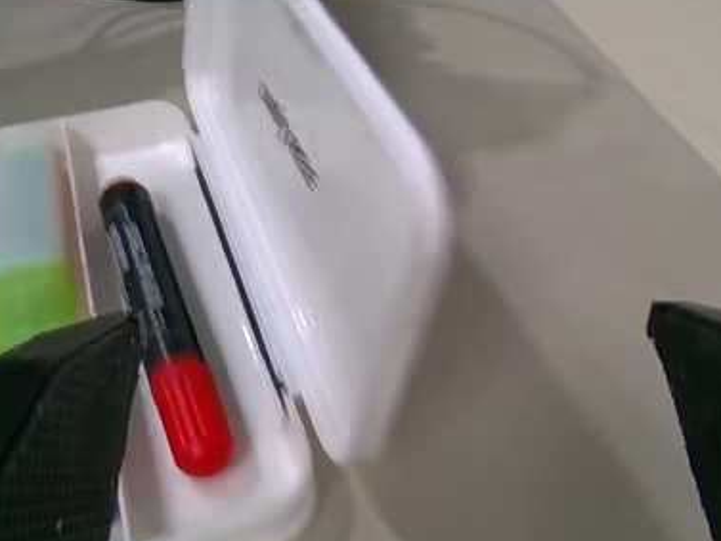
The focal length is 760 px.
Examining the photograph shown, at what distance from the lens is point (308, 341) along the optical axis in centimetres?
21.8

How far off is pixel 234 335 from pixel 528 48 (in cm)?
25.0

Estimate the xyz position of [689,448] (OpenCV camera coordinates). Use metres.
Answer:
(0.041, 0.022, 0.094)

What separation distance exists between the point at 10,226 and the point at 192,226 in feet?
0.221

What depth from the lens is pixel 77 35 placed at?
0.401m

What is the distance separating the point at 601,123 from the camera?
357 millimetres

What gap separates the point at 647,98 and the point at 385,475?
252 mm

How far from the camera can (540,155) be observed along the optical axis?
338mm

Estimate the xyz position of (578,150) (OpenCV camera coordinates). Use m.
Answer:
(0.097, -0.054, 0.340)

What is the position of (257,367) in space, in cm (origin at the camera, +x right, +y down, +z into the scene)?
(-3.3, 3.1, 24.0)

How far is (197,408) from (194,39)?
156mm

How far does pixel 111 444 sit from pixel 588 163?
11.19 inches

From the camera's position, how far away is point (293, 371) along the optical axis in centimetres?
23.2

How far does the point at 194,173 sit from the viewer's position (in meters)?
0.313

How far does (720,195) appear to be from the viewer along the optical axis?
1.036 ft

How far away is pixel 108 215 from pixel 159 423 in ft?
0.275

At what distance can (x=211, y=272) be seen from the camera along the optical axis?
0.273 meters

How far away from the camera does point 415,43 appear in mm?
412
